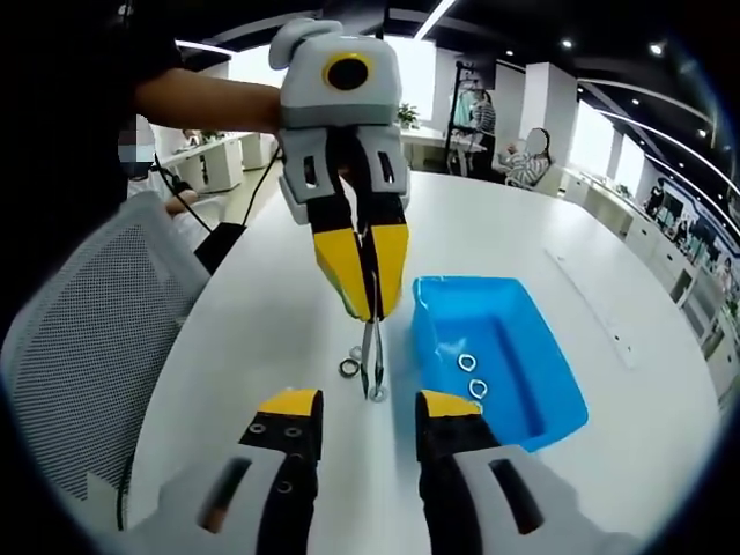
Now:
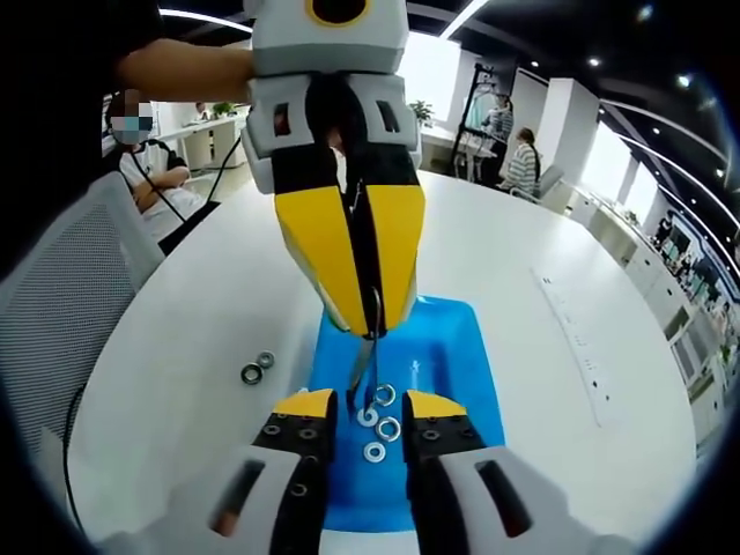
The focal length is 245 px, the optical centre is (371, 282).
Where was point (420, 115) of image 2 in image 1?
[406, 117]
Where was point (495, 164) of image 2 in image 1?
[486, 157]
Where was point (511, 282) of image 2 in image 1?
[533, 263]
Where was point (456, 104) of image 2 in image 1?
[439, 103]
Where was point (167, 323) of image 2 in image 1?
[234, 337]
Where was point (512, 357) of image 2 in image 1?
[549, 323]
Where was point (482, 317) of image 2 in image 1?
hidden
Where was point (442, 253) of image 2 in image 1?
[472, 245]
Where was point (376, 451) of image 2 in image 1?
hidden
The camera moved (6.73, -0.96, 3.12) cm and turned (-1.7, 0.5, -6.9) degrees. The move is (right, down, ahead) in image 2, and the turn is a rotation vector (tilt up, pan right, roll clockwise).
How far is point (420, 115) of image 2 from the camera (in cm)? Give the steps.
Same point in image 1: (406, 117)
Lens distortion: too large to triangulate
Estimated depth ≈ 244.6 cm
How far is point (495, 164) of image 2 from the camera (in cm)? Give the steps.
Same point in image 1: (486, 157)
Lens distortion: too large to triangulate
Estimated depth ≈ 190.3 cm
